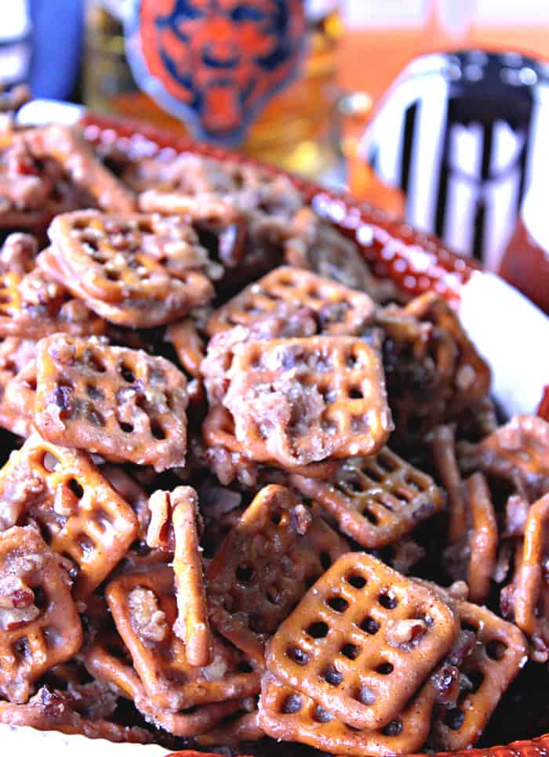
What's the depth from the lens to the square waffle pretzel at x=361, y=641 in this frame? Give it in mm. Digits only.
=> 247
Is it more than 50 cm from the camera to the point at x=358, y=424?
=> no
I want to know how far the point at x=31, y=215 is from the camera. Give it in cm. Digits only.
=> 30.5
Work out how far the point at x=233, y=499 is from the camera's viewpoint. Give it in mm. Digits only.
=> 266
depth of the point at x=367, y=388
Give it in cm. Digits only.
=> 26.8
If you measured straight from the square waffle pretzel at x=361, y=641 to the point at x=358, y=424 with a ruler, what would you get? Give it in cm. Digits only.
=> 3.7
